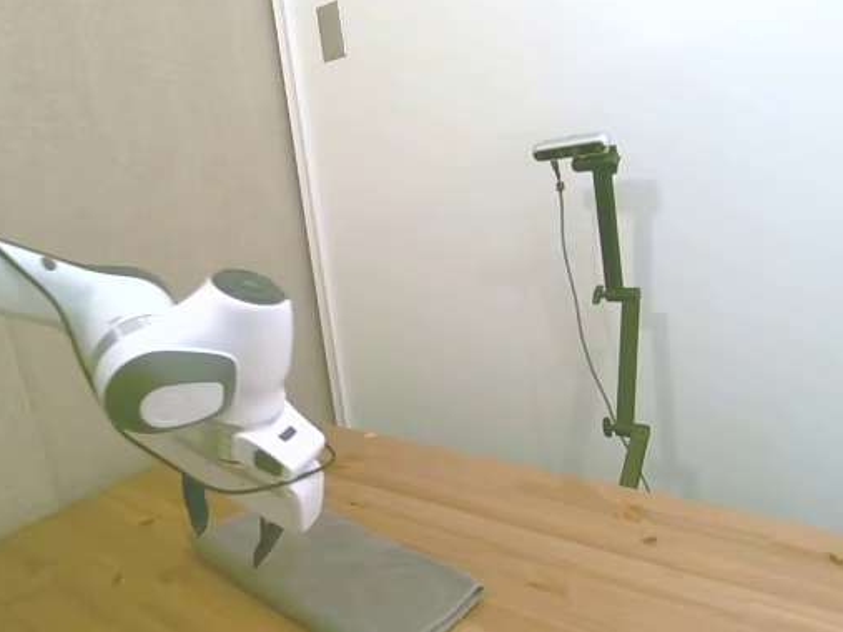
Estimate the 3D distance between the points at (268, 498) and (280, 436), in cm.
7.6
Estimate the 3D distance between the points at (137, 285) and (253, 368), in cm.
13.9
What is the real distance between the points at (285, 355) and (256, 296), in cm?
7.1
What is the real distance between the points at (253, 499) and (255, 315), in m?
0.221
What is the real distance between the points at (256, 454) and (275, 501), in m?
0.069
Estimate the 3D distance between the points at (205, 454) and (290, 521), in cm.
11.4
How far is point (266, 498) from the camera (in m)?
0.669
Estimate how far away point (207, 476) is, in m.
0.699
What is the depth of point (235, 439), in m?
0.622
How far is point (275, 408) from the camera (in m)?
0.634
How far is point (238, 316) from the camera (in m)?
0.558
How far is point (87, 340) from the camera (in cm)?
57.0
